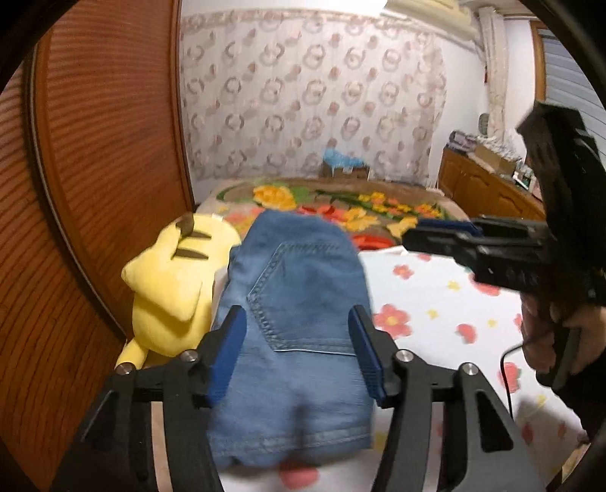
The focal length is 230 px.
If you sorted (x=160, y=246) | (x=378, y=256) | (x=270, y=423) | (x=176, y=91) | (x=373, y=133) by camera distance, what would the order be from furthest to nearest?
(x=373, y=133) > (x=176, y=91) > (x=160, y=246) > (x=378, y=256) > (x=270, y=423)

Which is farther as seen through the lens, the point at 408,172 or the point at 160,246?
the point at 408,172

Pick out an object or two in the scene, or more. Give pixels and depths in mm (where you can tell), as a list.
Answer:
- yellow plush toy [171,288]: 378 mm
- white flower-print sheet [436,303]: 278 mm
- wooden cabinet [489,189]: 1278 mm
- slatted wooden door [95,170]
- patterned curtain [311,102]: 1573 mm

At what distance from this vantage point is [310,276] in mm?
240

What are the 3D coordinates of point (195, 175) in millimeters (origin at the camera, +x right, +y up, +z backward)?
(-918, 714, -1891)

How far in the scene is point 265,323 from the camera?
197 mm

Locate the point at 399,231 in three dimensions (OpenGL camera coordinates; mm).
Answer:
(453, 102, -953)

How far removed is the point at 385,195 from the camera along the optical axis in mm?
1228

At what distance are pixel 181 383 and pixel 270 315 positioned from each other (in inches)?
5.84

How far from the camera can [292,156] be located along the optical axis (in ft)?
6.017

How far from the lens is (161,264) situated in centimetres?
40.6

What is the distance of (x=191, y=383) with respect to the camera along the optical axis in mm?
61

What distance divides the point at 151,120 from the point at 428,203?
1.439 m

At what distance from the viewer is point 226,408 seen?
0.408 feet

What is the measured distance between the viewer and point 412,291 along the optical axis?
0.971ft

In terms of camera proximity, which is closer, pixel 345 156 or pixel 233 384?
pixel 233 384

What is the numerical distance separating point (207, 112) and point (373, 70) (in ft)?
4.600

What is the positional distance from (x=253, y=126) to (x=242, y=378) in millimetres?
1909
